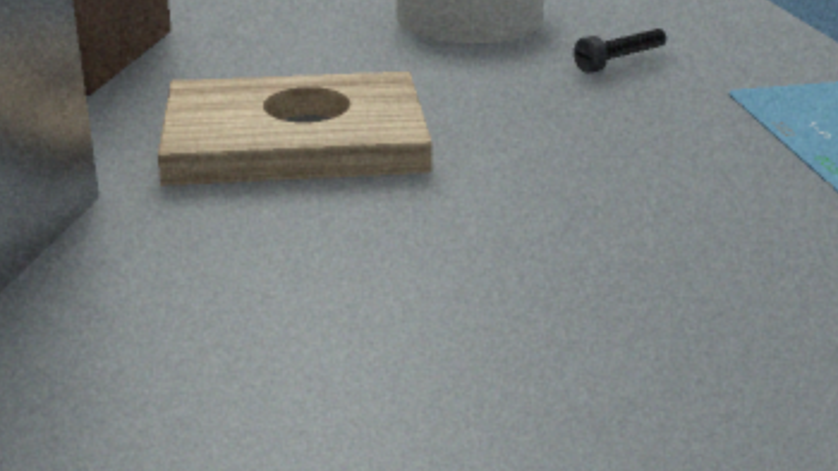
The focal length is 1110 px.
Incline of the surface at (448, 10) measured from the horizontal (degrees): 90°
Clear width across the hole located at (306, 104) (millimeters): 24 mm
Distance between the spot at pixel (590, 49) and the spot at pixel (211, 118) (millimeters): 121 mm
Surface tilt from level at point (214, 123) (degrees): 0°
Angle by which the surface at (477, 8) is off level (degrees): 90°
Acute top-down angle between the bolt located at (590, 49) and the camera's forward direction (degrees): 57°
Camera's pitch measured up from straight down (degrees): 59°
